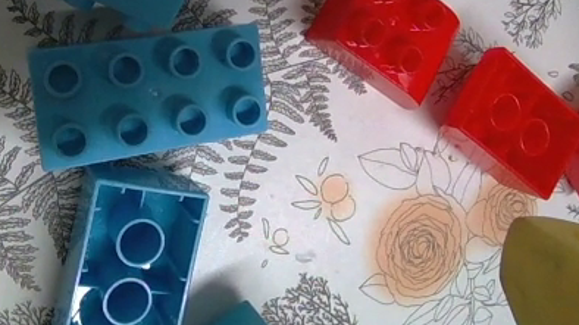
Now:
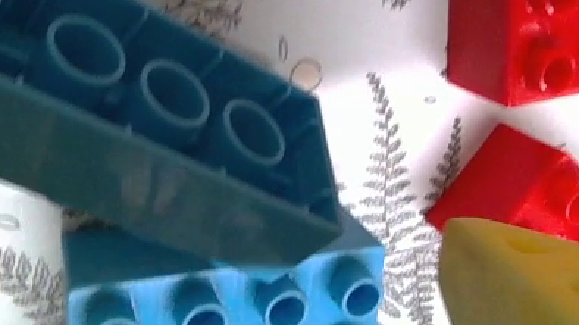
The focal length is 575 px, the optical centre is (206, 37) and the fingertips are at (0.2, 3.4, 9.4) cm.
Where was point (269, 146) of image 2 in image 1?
out of view
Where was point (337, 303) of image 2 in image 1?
[225, 63]
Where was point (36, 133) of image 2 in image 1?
out of view
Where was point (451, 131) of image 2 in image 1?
out of view
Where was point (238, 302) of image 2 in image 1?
[152, 63]
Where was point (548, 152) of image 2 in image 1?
out of view
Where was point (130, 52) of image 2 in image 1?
out of view
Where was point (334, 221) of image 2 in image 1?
out of view
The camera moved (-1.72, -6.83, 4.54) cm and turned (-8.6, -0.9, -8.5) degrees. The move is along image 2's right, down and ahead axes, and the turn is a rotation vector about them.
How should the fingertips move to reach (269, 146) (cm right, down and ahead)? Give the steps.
Same point in image 1: out of view, so can't triangulate
Depth: about 10.1 cm
Right of the camera = (x - centre x) * depth / focal length = (269 - 206) * 10.1 / 575 = 1.1 cm
Down from the camera = (y - centre y) * depth / focal length = (146 - 37) * 10.1 / 575 = 1.9 cm
From the fingertips = (right, down, depth) - fingertips = (1.1, 1.9, 10.1) - (0.2, 3.4, 9.4) = (0.9, -1.5, 0.7) cm
Would the fingertips close on that exact spot? maybe
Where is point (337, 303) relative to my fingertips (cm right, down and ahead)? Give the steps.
Same point in image 1: (225, 63)
Lens distortion: small
Without the rotation = (225, 63) rotated by (8.6, 0.9, 8.5) degrees = (236, -20)
Parallax in y = -20 - 303 = -323 px
Pixels from centre = -20 - 37 = -57 px
Depth = (focal length * move down - pixels from centre * move ahead) / parallax = (575 * (-6.83) - (-57) * 4.54) / (-323) = (-3927.25 - (-258.78)) / (-323) = -3668.47 / (-323) = 11.4 cm
Right of the camera = (x - centre x) * depth / focal length = (337 - 206) * 11.4 / 575 = 2.6 cm
Down from the camera = (y - centre y) * depth / focal length = (303 - 37) * 11.4 / 575 = 5.3 cm
From the fingertips = (right, down, depth) - fingertips = (2.6, 5.3, 11.4) - (0.2, 3.4, 9.4) = (2.4, 1.9, 2.0) cm
Would the fingertips close on that exact spot? no
